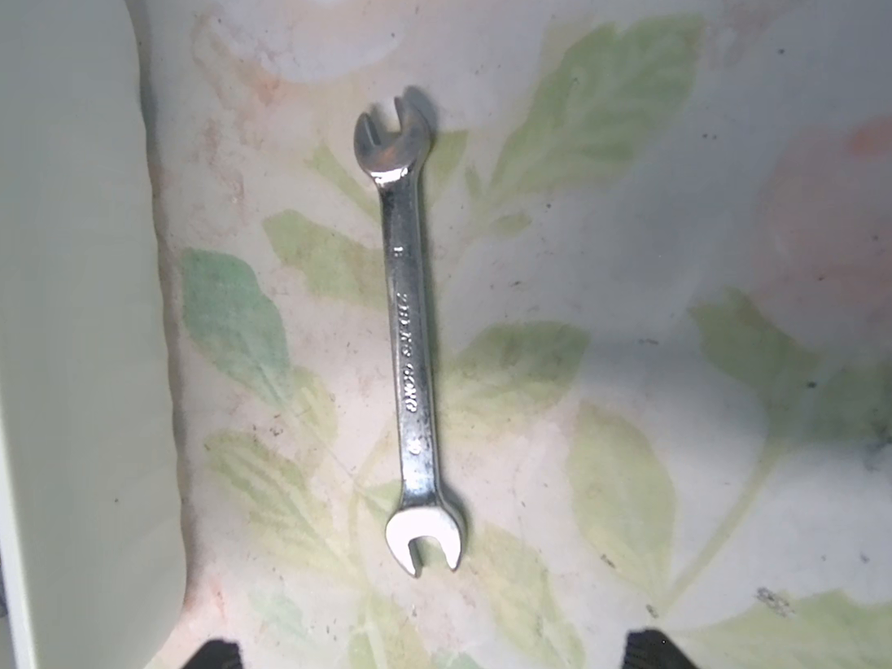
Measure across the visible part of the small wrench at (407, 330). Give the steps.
Actual span ≈ 10.4 cm
Edge pixels: (392, 137), (424, 537)
Span in the image = √((424 − 392)² + (537 − 137)²) = 401 px
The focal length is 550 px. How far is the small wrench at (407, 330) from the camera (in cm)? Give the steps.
Depth = focal length × actual span / span in the image = 550 × 10.4 / 401 = 14.3 cm
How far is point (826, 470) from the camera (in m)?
0.13
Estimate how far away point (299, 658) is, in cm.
18.1
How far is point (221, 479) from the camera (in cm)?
17.9
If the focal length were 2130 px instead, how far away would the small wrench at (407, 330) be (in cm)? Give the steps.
Depth = focal length × actual span / span in the image = 2130 × 10.4 / 401 = 55.2 cm
